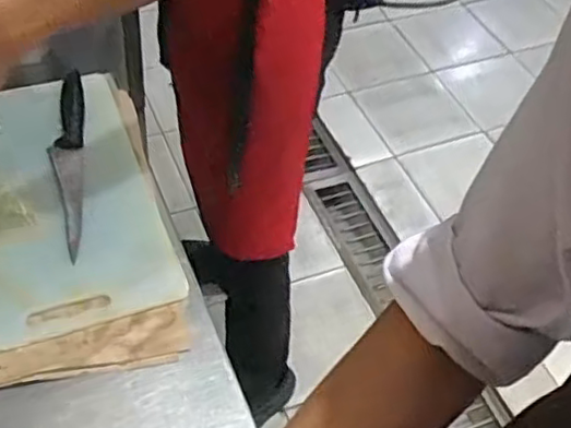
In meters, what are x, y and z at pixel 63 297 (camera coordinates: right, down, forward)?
(-0.212, 0.080, 0.677)

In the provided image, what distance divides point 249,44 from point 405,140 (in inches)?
48.76

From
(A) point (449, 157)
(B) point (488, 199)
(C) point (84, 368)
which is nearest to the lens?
(B) point (488, 199)

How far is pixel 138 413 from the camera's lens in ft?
2.023

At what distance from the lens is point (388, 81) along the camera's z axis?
2298 millimetres

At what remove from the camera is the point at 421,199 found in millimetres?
1949

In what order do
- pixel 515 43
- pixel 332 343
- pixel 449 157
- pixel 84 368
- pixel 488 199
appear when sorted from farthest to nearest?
pixel 515 43
pixel 449 157
pixel 332 343
pixel 84 368
pixel 488 199

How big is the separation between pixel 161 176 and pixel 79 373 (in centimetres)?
149.1

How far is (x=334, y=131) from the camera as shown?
2.214 meters

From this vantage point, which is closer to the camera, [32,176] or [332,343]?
[32,176]

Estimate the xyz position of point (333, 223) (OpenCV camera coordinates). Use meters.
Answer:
(0.128, 0.025, 1.912)

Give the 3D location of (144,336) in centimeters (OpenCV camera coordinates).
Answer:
(-13.1, 11.4, 66.1)

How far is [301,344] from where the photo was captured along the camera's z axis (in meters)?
1.651

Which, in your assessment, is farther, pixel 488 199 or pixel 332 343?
pixel 332 343

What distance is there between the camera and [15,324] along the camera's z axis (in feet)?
2.137

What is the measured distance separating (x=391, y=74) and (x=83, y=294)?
1779mm

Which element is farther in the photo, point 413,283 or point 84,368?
point 84,368

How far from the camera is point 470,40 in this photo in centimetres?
254.7

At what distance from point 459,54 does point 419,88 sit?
0.819 feet

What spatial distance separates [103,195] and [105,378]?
8.15 inches

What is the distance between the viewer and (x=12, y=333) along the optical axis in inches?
25.48

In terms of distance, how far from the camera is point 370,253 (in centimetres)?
188.2

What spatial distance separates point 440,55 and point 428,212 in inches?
29.75
